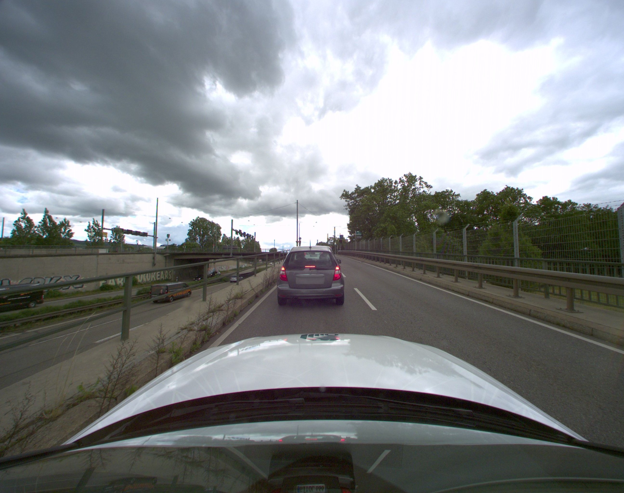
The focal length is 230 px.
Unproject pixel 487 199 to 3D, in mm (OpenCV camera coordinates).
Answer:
(44832, -11703, 61102)

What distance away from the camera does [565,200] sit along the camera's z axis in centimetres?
5600

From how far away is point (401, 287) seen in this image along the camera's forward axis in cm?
863

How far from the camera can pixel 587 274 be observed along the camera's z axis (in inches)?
177

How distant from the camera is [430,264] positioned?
423 inches

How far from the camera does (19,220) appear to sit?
36.8 meters

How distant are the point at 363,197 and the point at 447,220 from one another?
32.5m

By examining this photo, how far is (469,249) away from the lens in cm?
956

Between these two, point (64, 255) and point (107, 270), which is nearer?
point (64, 255)

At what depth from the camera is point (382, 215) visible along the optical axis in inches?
1568

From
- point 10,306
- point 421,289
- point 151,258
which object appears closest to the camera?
point 421,289

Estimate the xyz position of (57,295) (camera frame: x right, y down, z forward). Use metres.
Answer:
(-33.44, 6.48, 30.12)

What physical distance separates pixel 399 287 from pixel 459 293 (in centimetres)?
190

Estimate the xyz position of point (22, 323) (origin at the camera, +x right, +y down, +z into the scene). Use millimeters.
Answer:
(-19779, 5179, 15724)

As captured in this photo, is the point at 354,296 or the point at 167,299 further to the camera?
the point at 167,299

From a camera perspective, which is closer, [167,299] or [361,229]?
[167,299]

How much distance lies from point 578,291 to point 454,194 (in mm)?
59457

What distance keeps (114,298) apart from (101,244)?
36919mm

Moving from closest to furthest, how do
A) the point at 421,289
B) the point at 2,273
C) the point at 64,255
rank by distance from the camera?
1. the point at 421,289
2. the point at 2,273
3. the point at 64,255

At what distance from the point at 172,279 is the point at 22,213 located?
26.0 meters

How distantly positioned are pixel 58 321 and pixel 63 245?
36714 mm

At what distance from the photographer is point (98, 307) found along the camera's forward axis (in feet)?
68.8

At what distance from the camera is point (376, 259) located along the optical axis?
20914 millimetres
